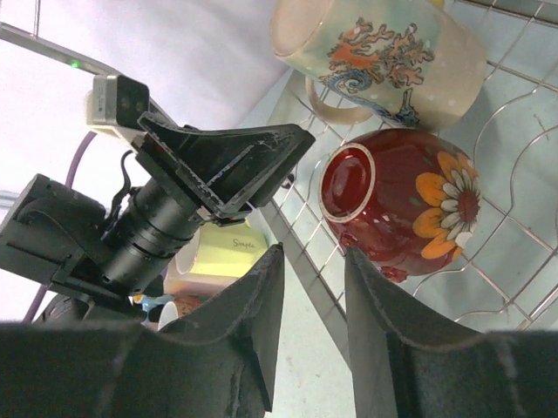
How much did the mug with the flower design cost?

The photo can't show what that mug cost, so I can't tell.

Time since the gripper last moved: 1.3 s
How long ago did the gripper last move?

The gripper last moved 1.3 s ago.

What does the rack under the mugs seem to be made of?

It seems to be made of metal wire.

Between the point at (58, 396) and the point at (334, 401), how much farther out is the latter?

36.4 centimeters

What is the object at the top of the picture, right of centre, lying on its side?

A mug with a printed design

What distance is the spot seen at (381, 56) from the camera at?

23.2 centimeters

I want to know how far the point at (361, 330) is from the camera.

9.0 centimeters

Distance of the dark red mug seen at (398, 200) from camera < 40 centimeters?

yes

